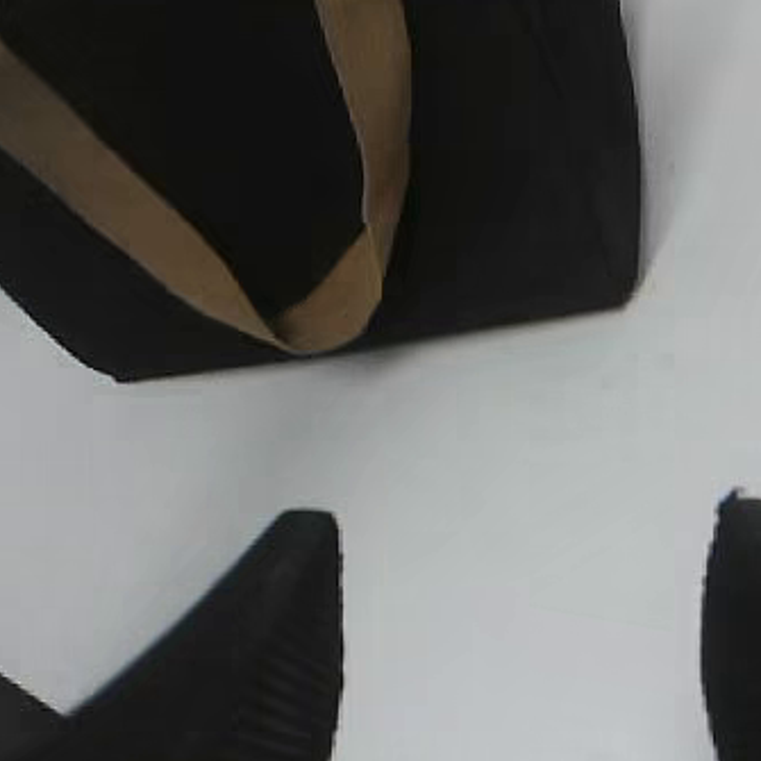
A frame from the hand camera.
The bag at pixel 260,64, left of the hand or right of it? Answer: left
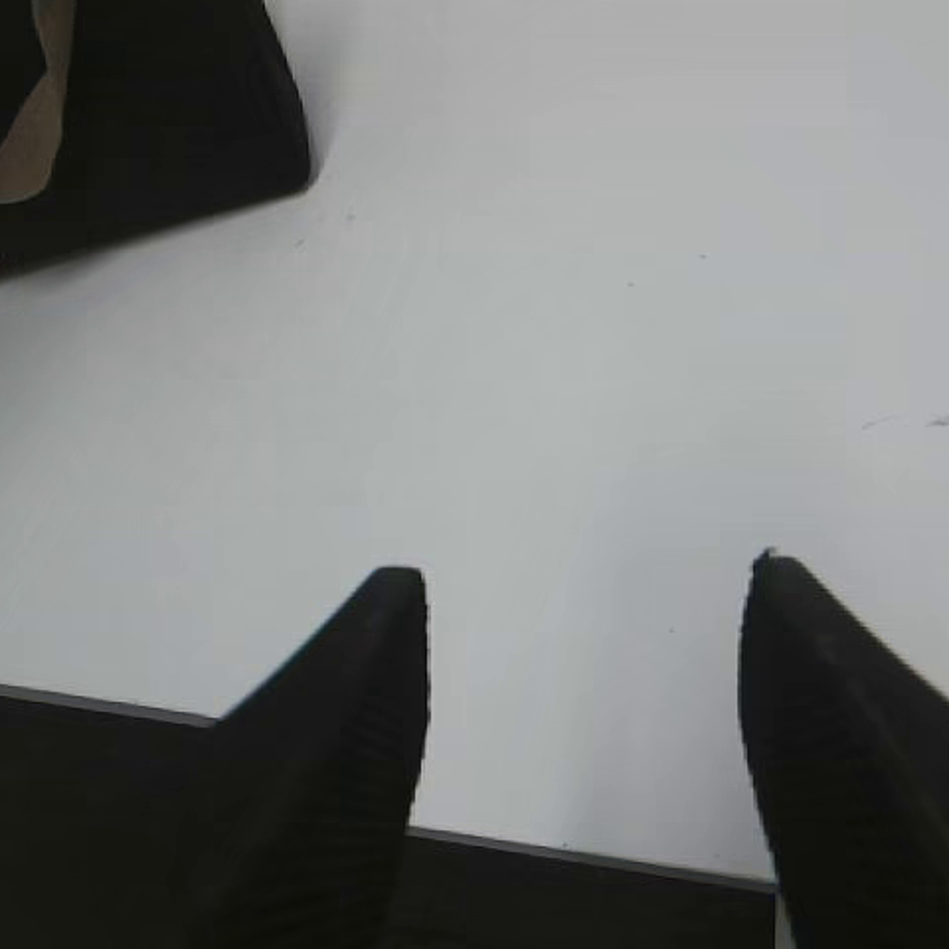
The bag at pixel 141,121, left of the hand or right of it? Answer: left
